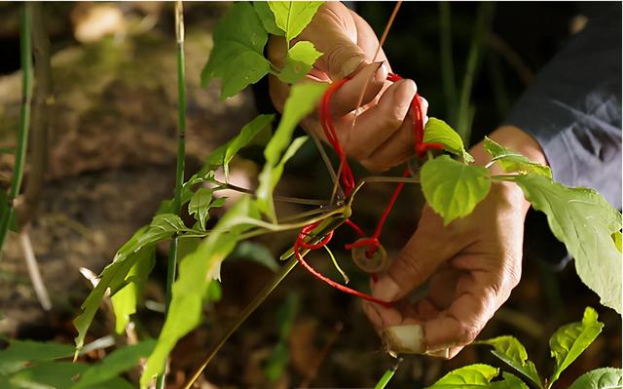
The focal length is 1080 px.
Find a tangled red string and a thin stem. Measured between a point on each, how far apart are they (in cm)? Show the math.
Tangled red string: at (350, 186), depth ≈ 73.3 cm
Thin stem: at (274, 197), depth ≈ 68.0 cm
Gap across the image ≈ 5.1 cm
Depth gap = 73.3 - 68.0 = 5.3 cm
Total distance = √(gap across the image² + depth gap²) = √(5.1² + 5.3²) = 7.4 cm
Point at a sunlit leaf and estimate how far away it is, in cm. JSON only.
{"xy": [581, 231], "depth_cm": 65.1}
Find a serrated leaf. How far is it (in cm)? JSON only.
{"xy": [283, 139], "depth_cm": 57.5}
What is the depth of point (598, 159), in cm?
100.8
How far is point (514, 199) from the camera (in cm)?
86.0
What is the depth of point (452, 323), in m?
0.844
